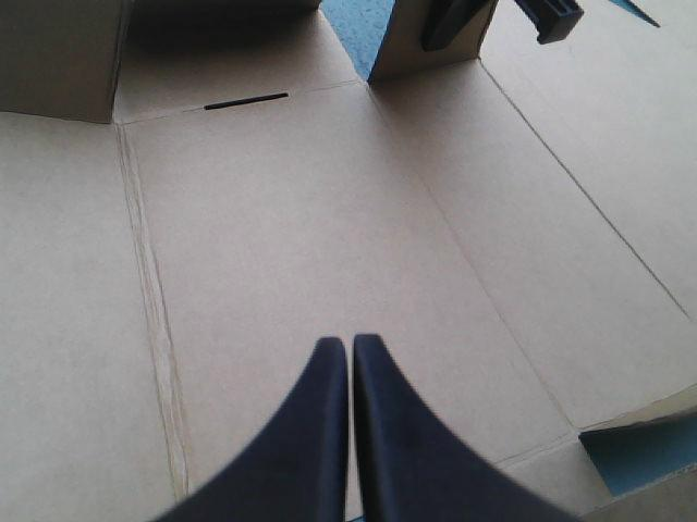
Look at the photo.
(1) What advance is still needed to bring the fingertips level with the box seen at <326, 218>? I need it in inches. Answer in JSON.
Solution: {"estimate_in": 8.3}
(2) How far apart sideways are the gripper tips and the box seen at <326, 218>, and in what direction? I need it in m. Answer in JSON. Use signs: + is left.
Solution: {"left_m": 0.011}
